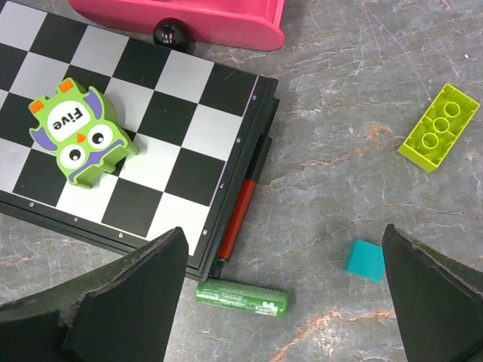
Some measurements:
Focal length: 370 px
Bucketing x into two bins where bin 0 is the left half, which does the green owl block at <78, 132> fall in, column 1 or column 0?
column 0
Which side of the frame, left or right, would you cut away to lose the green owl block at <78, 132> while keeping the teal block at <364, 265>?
left
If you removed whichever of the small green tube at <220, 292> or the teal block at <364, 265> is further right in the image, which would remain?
the small green tube
